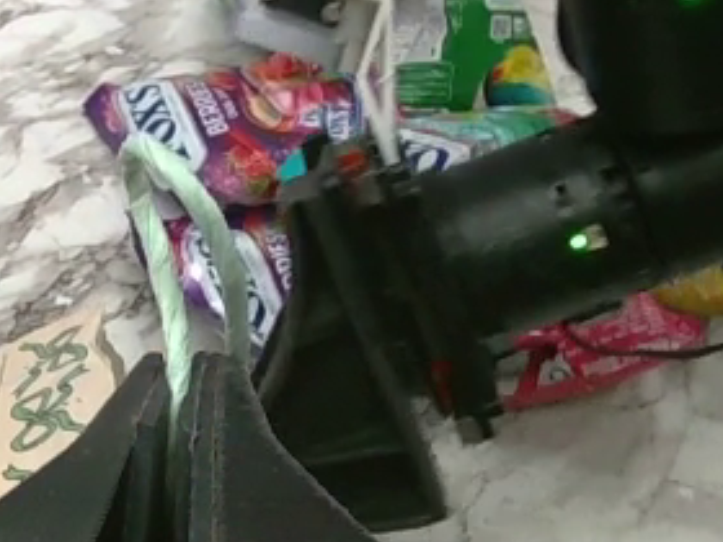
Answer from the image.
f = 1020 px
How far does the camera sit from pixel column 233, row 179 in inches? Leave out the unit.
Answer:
19.2
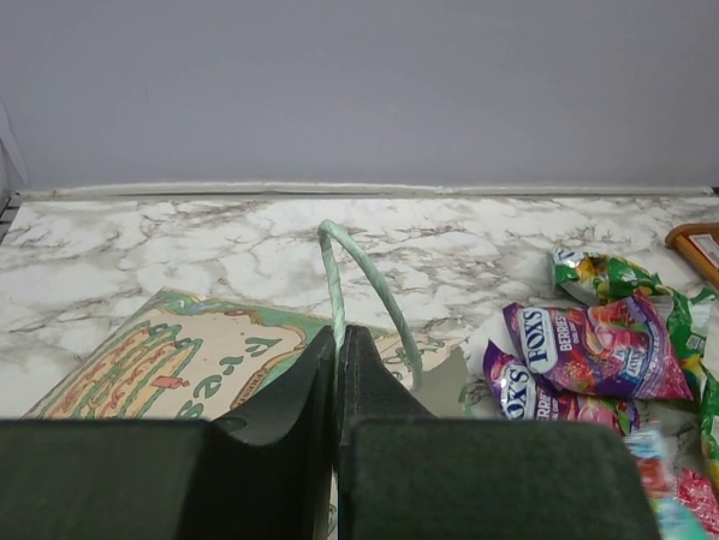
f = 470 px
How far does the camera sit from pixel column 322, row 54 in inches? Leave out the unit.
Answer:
22.8
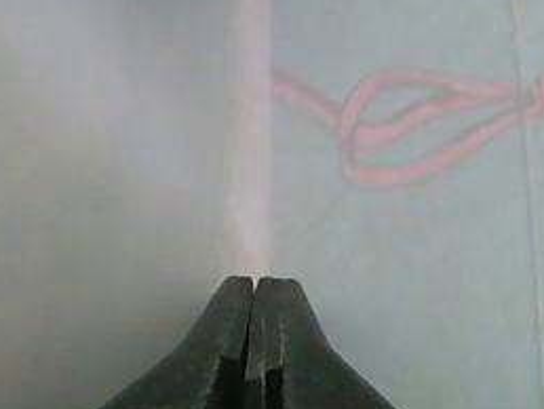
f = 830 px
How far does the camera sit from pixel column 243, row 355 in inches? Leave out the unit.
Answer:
4.2
